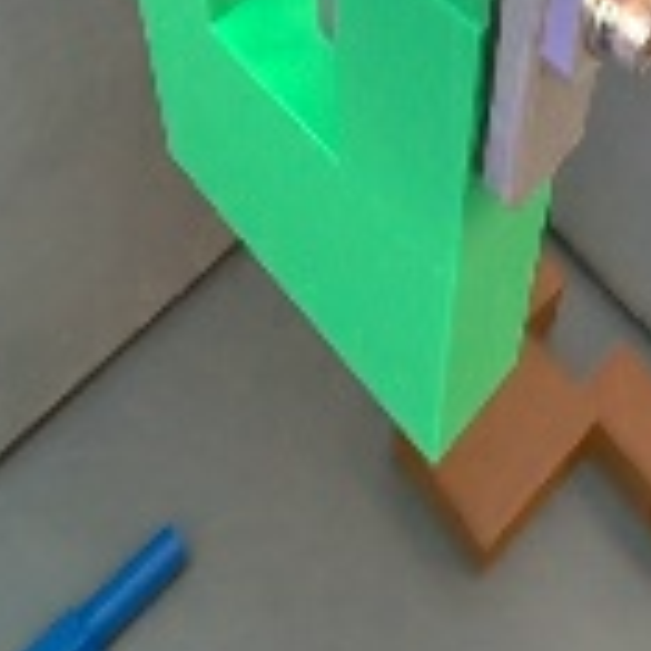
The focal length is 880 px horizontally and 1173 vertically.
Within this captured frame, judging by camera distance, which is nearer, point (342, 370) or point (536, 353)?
point (536, 353)

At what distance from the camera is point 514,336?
0.680 feet

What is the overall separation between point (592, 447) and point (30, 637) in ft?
0.836

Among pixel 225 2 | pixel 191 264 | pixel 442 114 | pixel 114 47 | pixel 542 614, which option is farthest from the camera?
pixel 191 264

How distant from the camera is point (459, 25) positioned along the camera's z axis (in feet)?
0.423

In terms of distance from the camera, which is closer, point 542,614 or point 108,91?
point 542,614

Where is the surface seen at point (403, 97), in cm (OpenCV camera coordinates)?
(1.4, -3.0, 15.0)

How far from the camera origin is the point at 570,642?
1.230 feet

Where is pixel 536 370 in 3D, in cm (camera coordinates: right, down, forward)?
(9.7, 1.5, 39.4)

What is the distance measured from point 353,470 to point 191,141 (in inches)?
7.83

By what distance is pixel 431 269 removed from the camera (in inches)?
6.71

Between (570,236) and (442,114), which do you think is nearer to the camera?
(442,114)

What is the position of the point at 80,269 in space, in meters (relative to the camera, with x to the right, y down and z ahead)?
(-0.115, -0.020, 0.420)

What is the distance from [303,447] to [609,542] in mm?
144

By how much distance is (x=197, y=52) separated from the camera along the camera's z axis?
0.688 ft

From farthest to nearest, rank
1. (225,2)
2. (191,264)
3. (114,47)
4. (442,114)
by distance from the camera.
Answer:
(191,264)
(114,47)
(225,2)
(442,114)

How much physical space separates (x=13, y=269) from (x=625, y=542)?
29.2cm

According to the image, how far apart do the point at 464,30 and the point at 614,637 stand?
0.982 feet

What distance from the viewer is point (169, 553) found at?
383 millimetres

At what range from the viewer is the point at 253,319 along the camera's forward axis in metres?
0.446

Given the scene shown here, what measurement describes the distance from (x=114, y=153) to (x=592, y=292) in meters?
0.245

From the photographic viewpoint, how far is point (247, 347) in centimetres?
43.9

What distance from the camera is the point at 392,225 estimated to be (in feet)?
0.570
